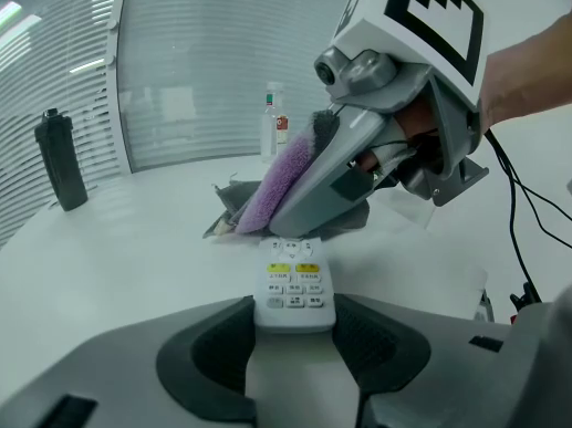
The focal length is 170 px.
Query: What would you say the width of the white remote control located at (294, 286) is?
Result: 3.7 cm
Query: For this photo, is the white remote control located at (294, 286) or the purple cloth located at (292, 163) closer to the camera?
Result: The white remote control
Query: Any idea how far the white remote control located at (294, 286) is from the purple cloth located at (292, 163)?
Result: 7.0 cm
